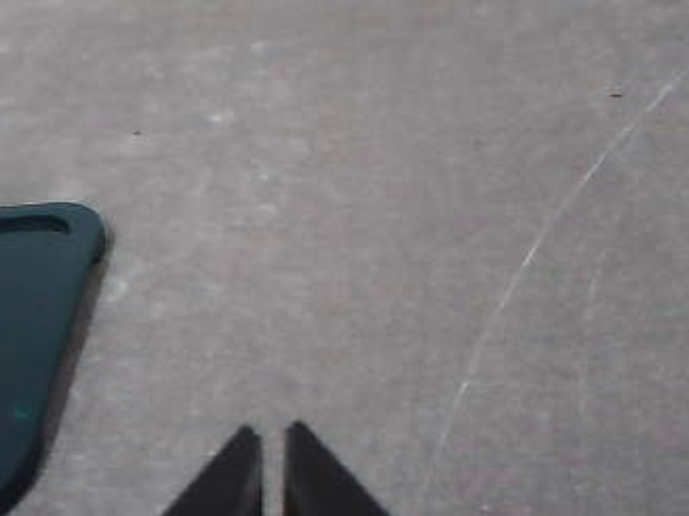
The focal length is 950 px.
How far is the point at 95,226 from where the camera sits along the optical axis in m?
0.37

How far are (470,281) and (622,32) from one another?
0.757ft

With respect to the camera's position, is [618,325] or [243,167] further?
[243,167]

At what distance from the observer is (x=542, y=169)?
400 millimetres

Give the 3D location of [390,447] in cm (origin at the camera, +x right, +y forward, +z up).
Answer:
(1.3, 27.8, -5.5)

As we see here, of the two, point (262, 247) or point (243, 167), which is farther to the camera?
point (243, 167)

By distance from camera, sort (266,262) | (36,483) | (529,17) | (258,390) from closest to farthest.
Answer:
(36,483)
(258,390)
(266,262)
(529,17)

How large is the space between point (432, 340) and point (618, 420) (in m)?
0.06

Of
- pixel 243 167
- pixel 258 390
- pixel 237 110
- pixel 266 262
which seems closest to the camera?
pixel 258 390

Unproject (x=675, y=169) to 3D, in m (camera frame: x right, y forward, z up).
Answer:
(0.132, 0.394, 0.036)

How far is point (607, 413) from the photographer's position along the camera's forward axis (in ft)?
0.94

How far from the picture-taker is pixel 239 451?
113 mm

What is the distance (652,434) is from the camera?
0.914 ft

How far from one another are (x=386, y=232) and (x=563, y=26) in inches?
8.45

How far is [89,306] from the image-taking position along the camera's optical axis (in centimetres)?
33.9

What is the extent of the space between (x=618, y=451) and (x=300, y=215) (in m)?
0.16

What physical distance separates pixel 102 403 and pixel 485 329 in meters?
0.13

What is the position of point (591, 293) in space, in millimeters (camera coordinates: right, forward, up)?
(83, 331, -12)

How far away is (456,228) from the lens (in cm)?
36.8

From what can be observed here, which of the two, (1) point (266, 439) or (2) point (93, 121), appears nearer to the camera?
(1) point (266, 439)

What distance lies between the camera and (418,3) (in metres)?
0.56

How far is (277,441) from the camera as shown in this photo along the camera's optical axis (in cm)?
28.2

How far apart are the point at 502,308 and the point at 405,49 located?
8.76 inches
